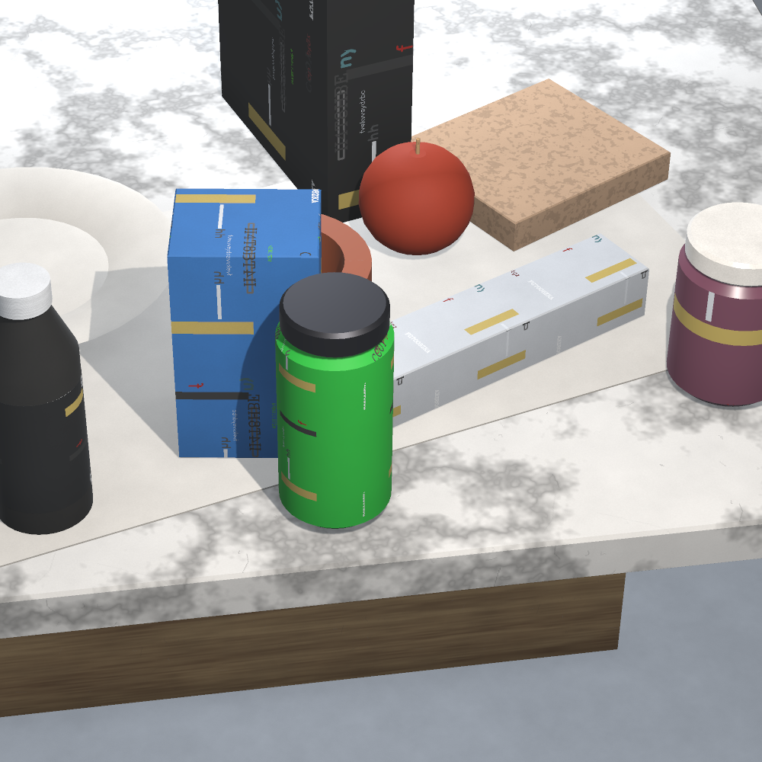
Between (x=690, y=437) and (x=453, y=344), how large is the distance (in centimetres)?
14.1

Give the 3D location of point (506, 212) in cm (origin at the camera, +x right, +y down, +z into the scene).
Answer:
(7.7, -10.4, 134.9)

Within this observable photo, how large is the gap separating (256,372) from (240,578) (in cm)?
11.1

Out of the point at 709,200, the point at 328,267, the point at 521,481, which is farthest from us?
the point at 709,200

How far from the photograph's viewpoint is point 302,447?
1.12 metres

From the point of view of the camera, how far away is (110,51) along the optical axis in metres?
1.54

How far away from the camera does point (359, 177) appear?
1.36 metres

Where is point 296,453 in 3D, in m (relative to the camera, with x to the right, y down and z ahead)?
(-0.043, 0.037, 1.123)

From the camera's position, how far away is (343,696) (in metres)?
2.23

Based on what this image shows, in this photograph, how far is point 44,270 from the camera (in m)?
1.08

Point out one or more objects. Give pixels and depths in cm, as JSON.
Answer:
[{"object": "box", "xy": [546, 161], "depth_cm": 139.5}]

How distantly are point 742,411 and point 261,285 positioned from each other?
294 mm

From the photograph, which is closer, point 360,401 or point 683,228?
point 360,401

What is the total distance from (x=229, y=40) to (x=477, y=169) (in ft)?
0.64

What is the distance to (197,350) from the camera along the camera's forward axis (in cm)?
115.2

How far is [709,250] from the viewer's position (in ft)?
3.89

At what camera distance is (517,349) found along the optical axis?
4.096 feet
